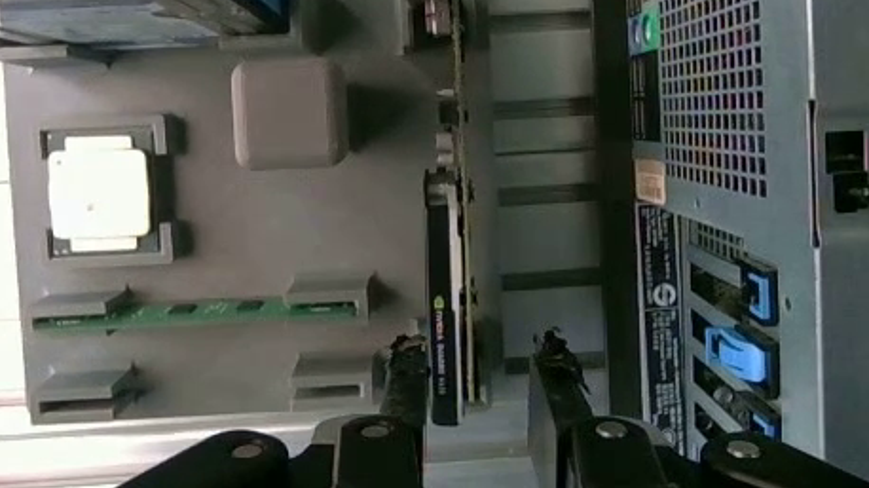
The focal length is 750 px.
The scene depth at the grey block at (289,101) is 19.8 cm.
A gripper closing on the grey block at (289,101) needs an opening of about 3.0 cm.
